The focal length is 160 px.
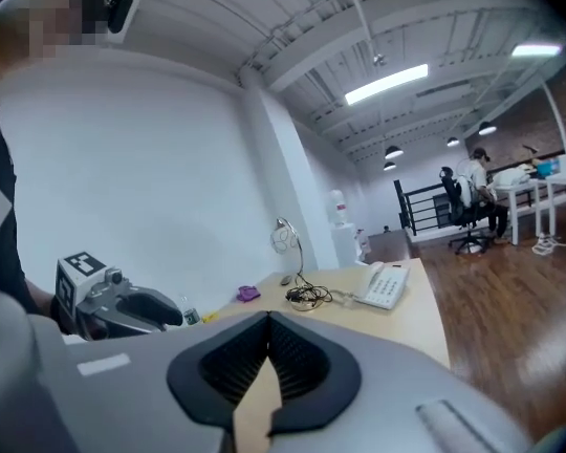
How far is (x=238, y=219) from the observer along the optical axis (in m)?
1.12

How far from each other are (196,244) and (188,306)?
0.35 meters

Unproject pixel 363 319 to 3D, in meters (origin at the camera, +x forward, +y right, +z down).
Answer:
(0.444, 0.268, 0.299)

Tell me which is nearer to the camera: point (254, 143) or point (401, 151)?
point (254, 143)

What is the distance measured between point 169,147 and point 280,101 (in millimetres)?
1567

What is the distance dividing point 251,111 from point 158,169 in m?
1.21

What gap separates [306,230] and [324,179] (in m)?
1.89

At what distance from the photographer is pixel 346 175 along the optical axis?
433.5cm

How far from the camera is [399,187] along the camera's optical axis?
11.390 feet

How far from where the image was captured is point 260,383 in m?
0.30

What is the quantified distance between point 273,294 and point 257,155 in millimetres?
1260

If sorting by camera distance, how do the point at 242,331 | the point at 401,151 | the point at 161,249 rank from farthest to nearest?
the point at 401,151
the point at 161,249
the point at 242,331

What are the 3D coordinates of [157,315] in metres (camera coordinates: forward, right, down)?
(0.174, -0.186, 0.132)

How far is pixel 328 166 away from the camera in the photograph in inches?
129.71

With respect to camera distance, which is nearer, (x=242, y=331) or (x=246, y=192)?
(x=242, y=331)

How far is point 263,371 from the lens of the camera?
33.7 centimetres

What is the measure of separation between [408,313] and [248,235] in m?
1.04

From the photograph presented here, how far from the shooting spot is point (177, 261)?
0.71m

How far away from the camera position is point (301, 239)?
141.0 centimetres

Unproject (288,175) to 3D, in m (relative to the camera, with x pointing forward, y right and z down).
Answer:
(1.380, 0.054, -0.452)

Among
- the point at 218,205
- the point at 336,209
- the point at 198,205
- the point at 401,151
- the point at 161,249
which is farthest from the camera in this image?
the point at 401,151

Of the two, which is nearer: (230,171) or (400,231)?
(230,171)

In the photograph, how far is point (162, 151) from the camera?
74.9 cm
